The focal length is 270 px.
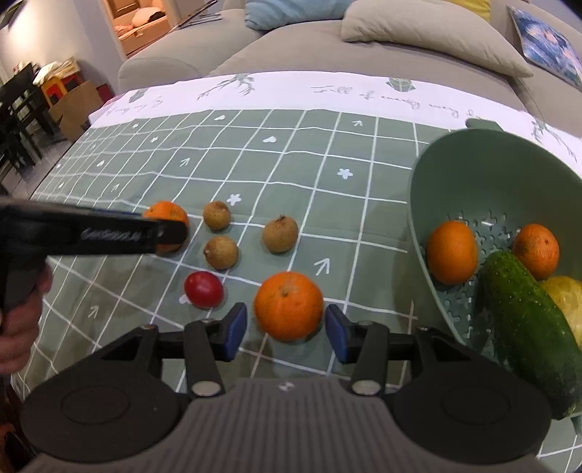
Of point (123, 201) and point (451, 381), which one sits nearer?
point (451, 381)

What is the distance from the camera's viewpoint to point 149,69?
532 mm

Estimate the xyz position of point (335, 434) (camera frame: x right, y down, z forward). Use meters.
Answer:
(0.009, 0.034, 0.040)

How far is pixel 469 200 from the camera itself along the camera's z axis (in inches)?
7.43

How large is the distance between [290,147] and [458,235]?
19.9 centimetres

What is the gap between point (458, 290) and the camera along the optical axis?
17.3 centimetres

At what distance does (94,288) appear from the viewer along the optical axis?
0.720 feet

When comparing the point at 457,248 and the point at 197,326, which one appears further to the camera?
the point at 457,248

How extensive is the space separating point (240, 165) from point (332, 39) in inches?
18.53

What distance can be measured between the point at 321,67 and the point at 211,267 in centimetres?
41.6

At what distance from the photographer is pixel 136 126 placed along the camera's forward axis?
40.1 cm

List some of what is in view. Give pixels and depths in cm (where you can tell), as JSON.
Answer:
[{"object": "yellow fruit", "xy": [566, 302]}, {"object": "cucumber", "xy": [527, 331]}, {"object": "small red fruit", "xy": [203, 289], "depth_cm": 18.1}, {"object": "green colander", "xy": [484, 164], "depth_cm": 16.6}]

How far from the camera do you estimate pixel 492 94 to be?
13.28 inches

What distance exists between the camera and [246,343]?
0.18m

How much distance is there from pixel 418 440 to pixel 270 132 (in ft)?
1.07

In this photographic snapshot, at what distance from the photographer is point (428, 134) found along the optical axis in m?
0.27

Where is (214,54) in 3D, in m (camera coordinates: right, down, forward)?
(-0.194, -0.503, 0.571)

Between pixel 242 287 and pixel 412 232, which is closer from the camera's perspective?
pixel 412 232
